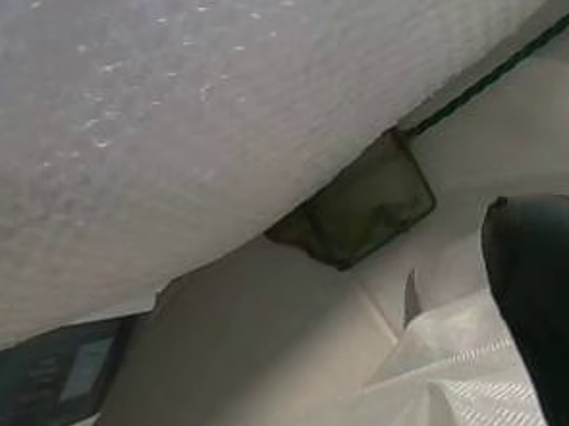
point 8,10 depth value: 15 centimetres
point 105,344 depth value: 42 centimetres
point 64,184 depth value: 20 centimetres
point 452,226 depth value: 46 centimetres
point 442,170 depth value: 47 centimetres
point 39,116 depth value: 17 centimetres
d(point 64,184, point 452,226): 30 centimetres
